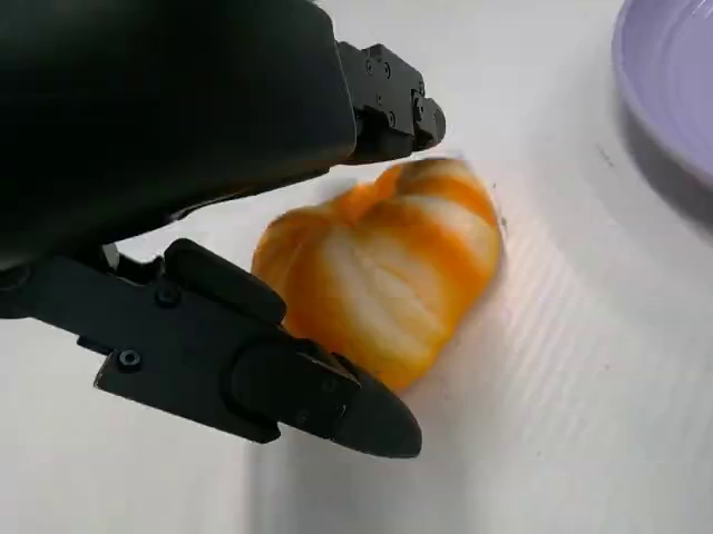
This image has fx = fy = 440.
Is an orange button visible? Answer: Nope.
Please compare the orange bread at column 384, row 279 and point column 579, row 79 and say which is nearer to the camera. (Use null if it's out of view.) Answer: The orange bread at column 384, row 279.
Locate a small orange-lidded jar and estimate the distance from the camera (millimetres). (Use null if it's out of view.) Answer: null
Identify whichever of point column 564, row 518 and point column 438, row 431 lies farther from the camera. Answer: Point column 438, row 431.
